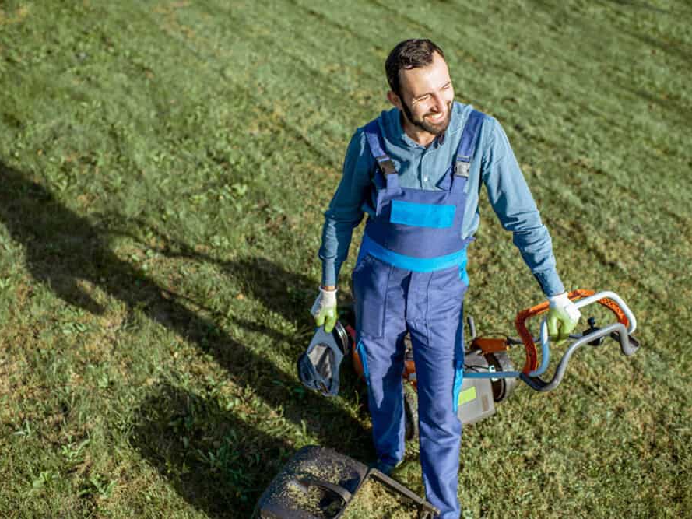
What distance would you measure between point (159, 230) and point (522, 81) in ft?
20.7

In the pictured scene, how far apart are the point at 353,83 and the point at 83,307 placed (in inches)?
217

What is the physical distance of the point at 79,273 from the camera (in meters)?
5.41

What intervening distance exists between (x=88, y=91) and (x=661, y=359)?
23.9 feet

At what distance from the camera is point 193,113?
7.80 meters

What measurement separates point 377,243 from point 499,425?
185cm

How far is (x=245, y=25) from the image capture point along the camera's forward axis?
34.9ft

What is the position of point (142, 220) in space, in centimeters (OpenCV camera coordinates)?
(-199, -38, 608)

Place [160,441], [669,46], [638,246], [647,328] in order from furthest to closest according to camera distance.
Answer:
1. [669,46]
2. [638,246]
3. [647,328]
4. [160,441]

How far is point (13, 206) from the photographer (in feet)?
19.9

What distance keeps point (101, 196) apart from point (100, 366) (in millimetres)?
2351

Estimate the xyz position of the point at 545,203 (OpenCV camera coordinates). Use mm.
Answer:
(2181, -613, 6774)

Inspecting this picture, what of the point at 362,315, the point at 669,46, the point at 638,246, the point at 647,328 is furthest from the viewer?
the point at 669,46

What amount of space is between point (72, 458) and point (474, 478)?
2599 millimetres

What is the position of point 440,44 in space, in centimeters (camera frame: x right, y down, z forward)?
(163, -369, 1063)

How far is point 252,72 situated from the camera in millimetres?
9051

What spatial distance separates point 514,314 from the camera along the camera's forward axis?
17.3 feet

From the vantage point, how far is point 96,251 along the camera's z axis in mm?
5667

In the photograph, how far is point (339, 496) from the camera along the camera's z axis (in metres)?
3.26

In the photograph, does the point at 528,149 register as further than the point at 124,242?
Yes

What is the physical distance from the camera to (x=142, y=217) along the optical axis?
6.12 meters

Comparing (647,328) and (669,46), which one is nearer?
(647,328)
